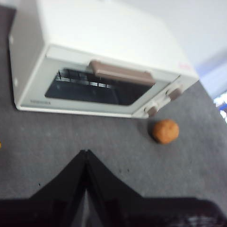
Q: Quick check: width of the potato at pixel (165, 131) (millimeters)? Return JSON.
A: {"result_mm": 74}
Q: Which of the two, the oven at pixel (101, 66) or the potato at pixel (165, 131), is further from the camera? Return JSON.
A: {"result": "potato"}
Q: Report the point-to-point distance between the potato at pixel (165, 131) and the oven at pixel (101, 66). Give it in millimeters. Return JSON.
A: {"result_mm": 318}
